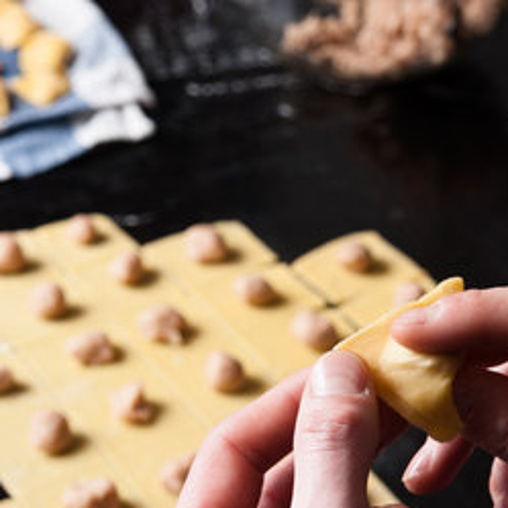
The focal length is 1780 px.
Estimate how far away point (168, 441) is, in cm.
67.2
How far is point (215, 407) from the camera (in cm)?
68.6
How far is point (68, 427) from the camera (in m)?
0.669
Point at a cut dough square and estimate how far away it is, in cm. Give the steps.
Pixel: (411, 370)
Edges: (386, 315), (443, 439)
Apparent size = √((443 - 386)² + (439 - 315)²) = 136 px
Actual size ≈ 3.6 cm
Distance from the camera = focal length · actual size / apparent size = 1780 · 3.6 / 136 = 47.1 cm
